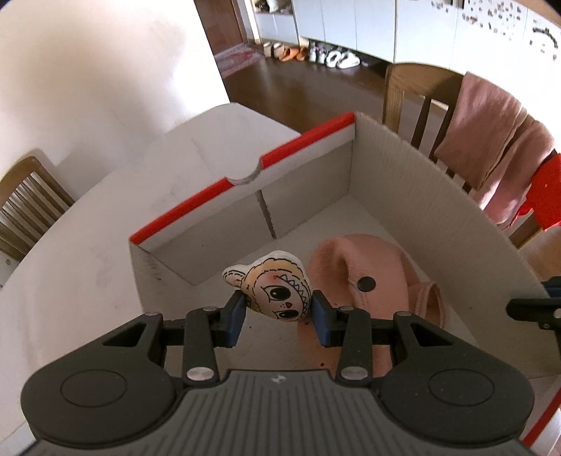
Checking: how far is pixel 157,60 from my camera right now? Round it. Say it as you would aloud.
thirty-two inches
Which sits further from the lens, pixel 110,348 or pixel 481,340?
pixel 481,340
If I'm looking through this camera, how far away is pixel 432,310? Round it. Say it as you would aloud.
seven inches
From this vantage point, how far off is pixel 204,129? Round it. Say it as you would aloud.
sixteen inches
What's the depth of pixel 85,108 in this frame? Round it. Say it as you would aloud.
twenty-nine inches
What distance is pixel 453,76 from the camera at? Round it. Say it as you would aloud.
fourteen inches
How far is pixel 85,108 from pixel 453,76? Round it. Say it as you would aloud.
forty-six inches
